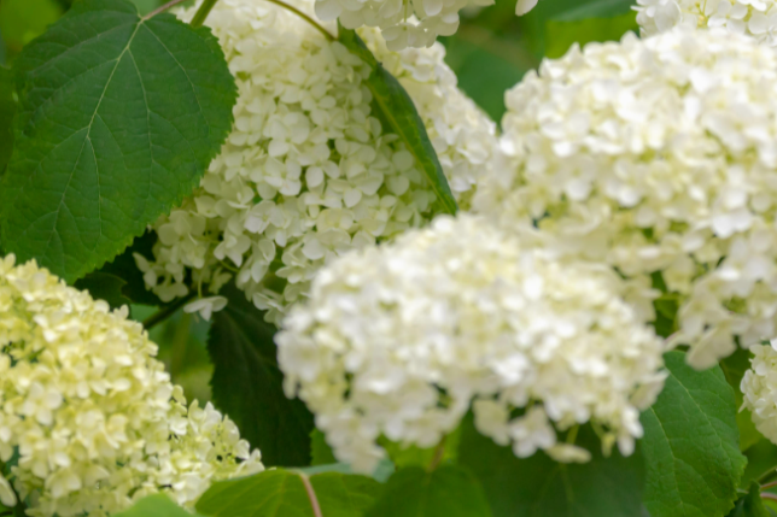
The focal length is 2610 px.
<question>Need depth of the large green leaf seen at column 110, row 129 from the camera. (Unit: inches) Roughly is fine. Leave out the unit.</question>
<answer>43</answer>
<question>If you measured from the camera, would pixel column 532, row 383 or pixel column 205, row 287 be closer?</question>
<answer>pixel column 532, row 383</answer>
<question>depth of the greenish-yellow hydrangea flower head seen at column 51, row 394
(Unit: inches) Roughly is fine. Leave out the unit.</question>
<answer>39</answer>
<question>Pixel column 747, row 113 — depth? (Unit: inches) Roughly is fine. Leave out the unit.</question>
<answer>38</answer>
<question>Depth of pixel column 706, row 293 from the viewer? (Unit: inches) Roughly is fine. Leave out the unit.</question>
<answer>37</answer>
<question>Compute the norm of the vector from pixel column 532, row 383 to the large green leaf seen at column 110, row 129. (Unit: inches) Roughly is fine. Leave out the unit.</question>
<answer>10</answer>
